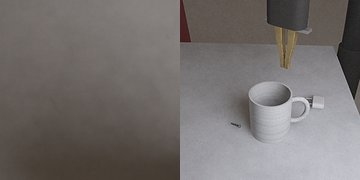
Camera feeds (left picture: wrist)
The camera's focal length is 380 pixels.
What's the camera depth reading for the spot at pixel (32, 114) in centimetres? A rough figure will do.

19

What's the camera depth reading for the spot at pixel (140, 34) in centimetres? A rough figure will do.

17

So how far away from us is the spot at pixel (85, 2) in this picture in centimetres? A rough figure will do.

17

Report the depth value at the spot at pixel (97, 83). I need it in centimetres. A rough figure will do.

18

